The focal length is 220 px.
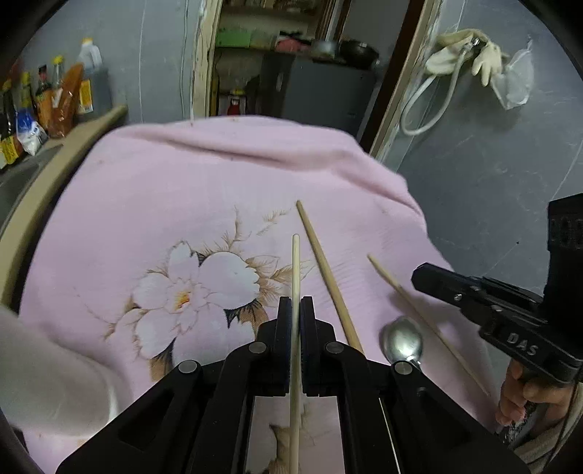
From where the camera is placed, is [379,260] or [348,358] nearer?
[348,358]

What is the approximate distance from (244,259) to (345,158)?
0.189 metres

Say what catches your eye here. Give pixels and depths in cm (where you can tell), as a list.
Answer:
- pink flowered cloth [153, 204]: 19.2 cm
- pale chopstick [295, 270]
- spoon [403, 341]: 13.9 cm

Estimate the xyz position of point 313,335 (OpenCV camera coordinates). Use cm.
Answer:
(0.9, 3.7, 8.8)

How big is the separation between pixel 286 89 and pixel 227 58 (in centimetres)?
99.5

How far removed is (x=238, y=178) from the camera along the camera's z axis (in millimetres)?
239

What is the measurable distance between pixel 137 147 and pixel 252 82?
1406 mm

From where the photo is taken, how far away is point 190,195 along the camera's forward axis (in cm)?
20.9

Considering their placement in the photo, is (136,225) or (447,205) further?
(447,205)

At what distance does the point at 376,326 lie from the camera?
0.162 meters

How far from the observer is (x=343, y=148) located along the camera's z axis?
0.863ft

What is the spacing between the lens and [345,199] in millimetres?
258

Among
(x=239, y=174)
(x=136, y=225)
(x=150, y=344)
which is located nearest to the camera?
(x=150, y=344)

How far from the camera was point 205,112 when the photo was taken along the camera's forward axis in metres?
0.558

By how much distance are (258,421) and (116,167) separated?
31.6 centimetres

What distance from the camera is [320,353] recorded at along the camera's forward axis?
79mm

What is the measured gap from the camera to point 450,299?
4.73 inches

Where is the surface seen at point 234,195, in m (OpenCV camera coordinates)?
(-0.060, -0.052, 0.221)
